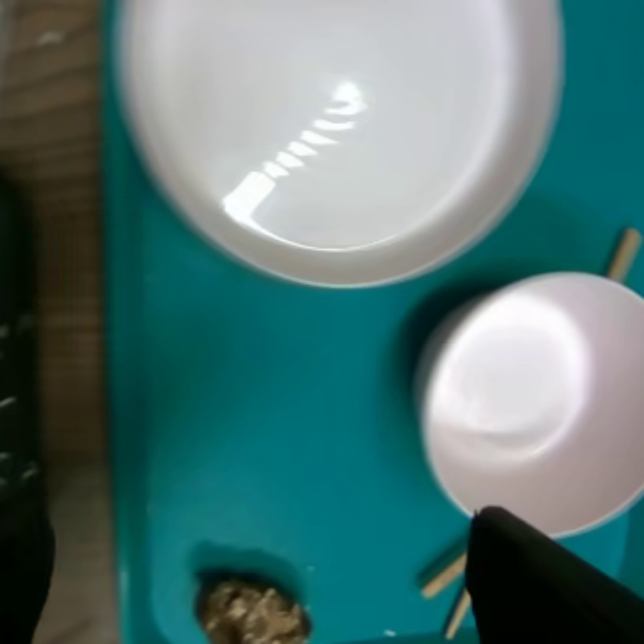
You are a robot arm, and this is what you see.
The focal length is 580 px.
I'm trying to figure out the layout here. Is the bowl near 553,376 on the left or the right of the teal tray near 274,485 in the photo? Answer in JSON.
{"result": "right"}
What horizontal direction, left or right, takes the bowl near 553,376 to the white plate near 342,118 in this picture? Answer in JSON.
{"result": "left"}
If the gripper has to reach the white plate near 342,118, which way should it move vertically in the image, up or down? Answer in JSON.
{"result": "up"}
moving the gripper 10 inches forward: do the fingertips end up past the bowl near 553,376? Answer in JSON.
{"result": true}
Picture the gripper moving 5 inches forward the way it points: would its fingertips end up past the white plate near 342,118? Answer in JSON.
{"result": false}
To bring the bowl near 553,376 over to the teal tray near 274,485, does the robot need to move it down or up in the image? Answer in JSON.
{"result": "down"}
